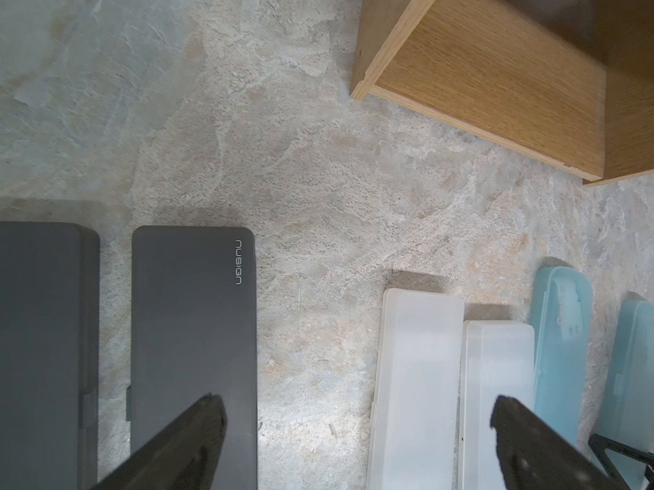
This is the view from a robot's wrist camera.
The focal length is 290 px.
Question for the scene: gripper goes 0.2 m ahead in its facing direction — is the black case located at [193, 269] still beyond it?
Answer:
No
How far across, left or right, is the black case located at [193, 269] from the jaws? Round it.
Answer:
Roughly 0.10 m left.
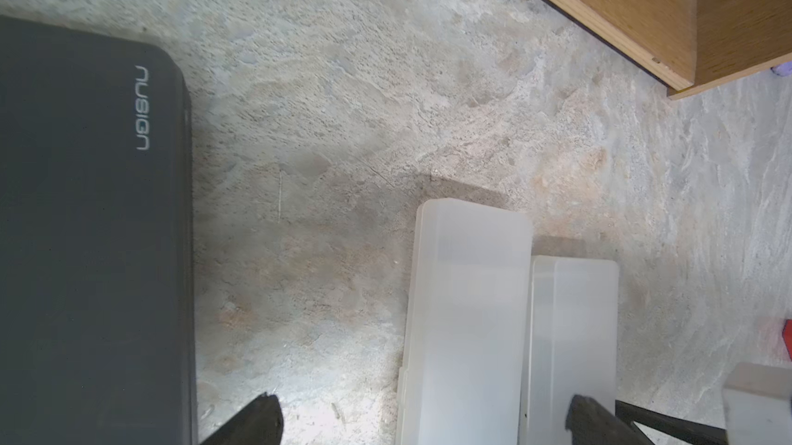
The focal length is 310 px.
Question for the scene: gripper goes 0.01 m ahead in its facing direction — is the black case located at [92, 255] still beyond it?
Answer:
Yes
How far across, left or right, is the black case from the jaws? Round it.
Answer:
Roughly 0.11 m left.
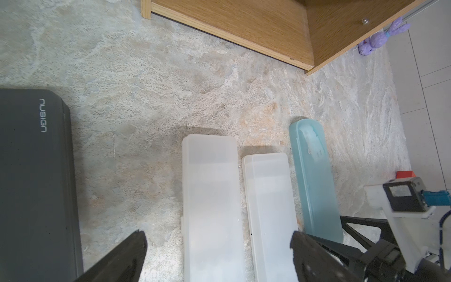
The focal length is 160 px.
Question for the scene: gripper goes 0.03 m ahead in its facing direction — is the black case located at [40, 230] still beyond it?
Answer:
No
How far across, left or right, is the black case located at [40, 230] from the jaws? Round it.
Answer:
Roughly 0.14 m left.
